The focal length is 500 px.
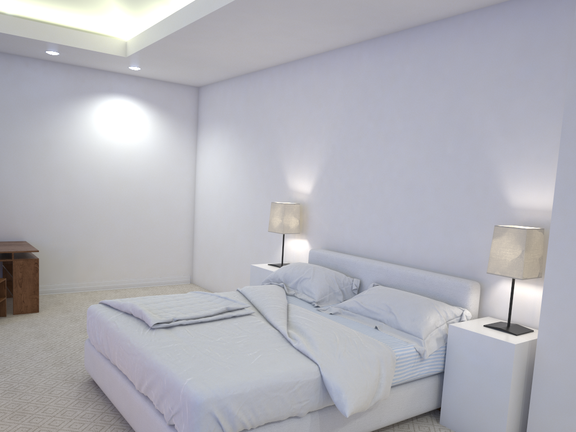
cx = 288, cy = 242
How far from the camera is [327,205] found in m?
4.33

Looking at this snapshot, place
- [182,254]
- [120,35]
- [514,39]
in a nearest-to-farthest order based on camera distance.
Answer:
[514,39]
[120,35]
[182,254]

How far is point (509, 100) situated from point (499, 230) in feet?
2.70

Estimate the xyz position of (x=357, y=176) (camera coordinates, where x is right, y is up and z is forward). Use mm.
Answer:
(560, 535, 4016)

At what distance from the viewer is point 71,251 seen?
5601 mm

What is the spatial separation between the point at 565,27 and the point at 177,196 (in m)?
4.63

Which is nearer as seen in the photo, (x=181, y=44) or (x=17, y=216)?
(x=181, y=44)

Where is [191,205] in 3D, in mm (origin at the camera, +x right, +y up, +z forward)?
(-1238, 484, 6394)

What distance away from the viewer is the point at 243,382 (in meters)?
2.10

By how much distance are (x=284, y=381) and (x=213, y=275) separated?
156 inches

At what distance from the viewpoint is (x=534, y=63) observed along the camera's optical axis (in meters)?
2.84

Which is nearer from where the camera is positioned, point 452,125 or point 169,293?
point 452,125

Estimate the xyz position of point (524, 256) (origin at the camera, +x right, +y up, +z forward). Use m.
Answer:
(1.25, -0.07, 2.64)

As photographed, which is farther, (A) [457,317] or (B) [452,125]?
(B) [452,125]

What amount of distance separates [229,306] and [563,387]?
6.08 feet

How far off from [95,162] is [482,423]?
4.76 m

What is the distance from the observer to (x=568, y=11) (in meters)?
2.69

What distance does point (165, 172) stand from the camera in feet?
20.1

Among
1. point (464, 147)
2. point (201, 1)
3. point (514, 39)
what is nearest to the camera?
point (514, 39)

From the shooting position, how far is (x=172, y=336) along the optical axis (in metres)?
2.62

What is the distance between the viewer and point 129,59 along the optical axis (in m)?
4.96

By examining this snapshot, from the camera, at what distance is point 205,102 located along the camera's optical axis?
6.11 m

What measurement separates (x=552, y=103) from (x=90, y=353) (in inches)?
122
